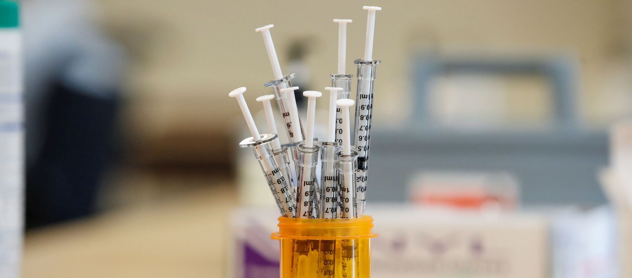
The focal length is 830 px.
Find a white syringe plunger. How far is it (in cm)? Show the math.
Position in the image: (346, 124)
Edges: (344, 98), (347, 155)
Size in the image = √((347 - 344)² + (155 - 98)²) = 57 px
Real size ≈ 2.6 cm
Distance = focal length × real size / size in the image = 830 × 2.6 / 57 = 37.9 cm
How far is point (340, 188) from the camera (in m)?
0.401
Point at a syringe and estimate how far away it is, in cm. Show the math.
Position in the image: (365, 108)
Edges: (359, 214), (371, 8)
Size in the image = √((371 - 359)² + (214 - 8)²) = 206 px
Real size ≈ 10.2 cm
Distance = focal length × real size / size in the image = 830 × 10.2 / 206 = 41.1 cm
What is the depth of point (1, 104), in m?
0.454
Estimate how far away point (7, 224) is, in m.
0.455
